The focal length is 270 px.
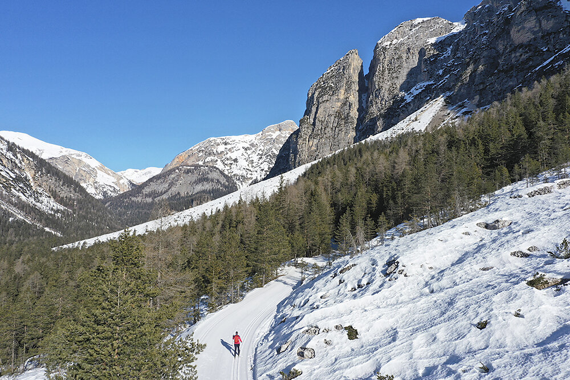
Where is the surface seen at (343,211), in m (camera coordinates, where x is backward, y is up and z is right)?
(-70.38, -5.70, 15.54)

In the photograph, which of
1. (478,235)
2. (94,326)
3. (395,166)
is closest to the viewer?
(94,326)

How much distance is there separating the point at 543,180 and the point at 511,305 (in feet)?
104

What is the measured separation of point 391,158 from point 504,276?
6674 centimetres

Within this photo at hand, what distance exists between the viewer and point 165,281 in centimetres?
2867

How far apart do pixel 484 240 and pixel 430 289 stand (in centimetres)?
731

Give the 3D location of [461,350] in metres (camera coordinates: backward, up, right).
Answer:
(-11.70, -7.01, 7.73)

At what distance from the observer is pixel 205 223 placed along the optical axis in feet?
256

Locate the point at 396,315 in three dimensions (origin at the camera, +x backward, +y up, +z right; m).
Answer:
(-16.64, -7.84, 6.94)

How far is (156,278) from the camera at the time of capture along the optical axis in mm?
23938

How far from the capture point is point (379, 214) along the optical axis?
204ft

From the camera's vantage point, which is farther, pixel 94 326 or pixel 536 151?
pixel 536 151

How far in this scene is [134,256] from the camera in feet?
72.4

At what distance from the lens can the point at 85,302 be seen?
729 inches

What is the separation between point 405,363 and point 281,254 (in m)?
32.3

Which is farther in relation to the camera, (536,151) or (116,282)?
(536,151)

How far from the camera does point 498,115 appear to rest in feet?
251

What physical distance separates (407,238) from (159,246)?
28125 mm

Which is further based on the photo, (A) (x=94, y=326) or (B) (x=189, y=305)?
(B) (x=189, y=305)

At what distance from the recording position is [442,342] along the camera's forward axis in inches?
500

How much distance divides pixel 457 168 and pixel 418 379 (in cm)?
4618

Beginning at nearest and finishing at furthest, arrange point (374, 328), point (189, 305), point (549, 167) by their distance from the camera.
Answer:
point (374, 328) → point (189, 305) → point (549, 167)

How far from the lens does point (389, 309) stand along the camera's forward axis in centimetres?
1758
